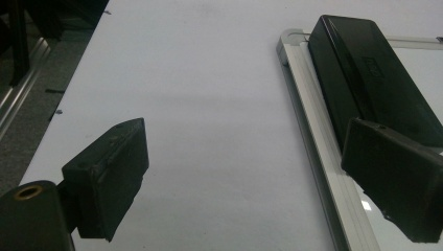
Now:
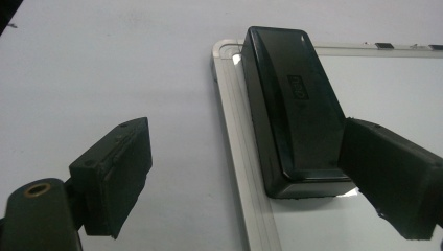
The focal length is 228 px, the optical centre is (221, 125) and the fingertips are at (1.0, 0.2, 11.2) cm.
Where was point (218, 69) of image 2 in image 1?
[289, 53]
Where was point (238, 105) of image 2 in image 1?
[310, 84]
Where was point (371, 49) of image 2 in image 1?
[433, 43]
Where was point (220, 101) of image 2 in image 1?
[294, 81]
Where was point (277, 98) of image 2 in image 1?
[355, 74]
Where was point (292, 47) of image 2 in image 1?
[363, 34]
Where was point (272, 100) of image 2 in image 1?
[351, 75]
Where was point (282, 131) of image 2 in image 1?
[364, 101]
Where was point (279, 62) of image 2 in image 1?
[352, 45]
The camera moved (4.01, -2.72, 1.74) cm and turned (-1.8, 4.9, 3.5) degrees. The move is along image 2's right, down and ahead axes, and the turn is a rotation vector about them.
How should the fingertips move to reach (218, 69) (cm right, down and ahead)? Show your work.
In image 1: (289, 53)
Lens distortion: small
With the camera's turn undone = (289, 53) rotated by (1.8, -4.9, -3.5) degrees = (264, 43)
Disparity in x = 264 - 218 = 46 px
Pixels from centre = 264 - 221 = 43 px
Depth = (focal length * move right - pixels from centre * move ahead) / disparity = (228 * 4.01 - 43 * 1.74) / 46 = (914.28 - 74.82) / 46 = 839.46 / 46 = 18.2 cm
Right of the camera = (x - centre x) * depth / focal length = (218 - 221) * 18.2 / 228 = -0.2 cm
Down from the camera = (y - centre y) * depth / focal length = (69 - 125) * 18.2 / 228 = -4.5 cm
From the fingertips = (right, down, depth) - fingertips = (-0.2, -4.5, 18.2) - (1.0, 0.2, 11.2) = (-1.2, -4.7, 7.0) cm
Between the fingers? no
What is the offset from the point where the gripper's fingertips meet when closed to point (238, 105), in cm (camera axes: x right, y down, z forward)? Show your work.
In image 1: (310, 84)
Lens distortion: small
With the camera's turn undone = (310, 84) rotated by (1.8, -4.9, -3.5) degrees = (286, 73)
Disparity in x = 286 - 238 = 48 px
Pixels from centre = 286 - 221 = 65 px
Depth = (focal length * move right - pixels from centre * move ahead) / disparity = (228 * 4.01 - 65 * 1.74) / 48 = (914.28 - 113.1) / 48 = 801.18 / 48 = 16.7 cm
Right of the camera = (x - centre x) * depth / focal length = (238 - 221) * 16.7 / 228 = 1.2 cm
Down from the camera = (y - centre y) * depth / focal length = (105 - 125) * 16.7 / 228 = -1.5 cm
From the fingertips = (right, down, depth) - fingertips = (1.2, -1.5, 16.7) - (1.0, 0.2, 11.2) = (0.2, -1.7, 5.5) cm
Between the fingers? no
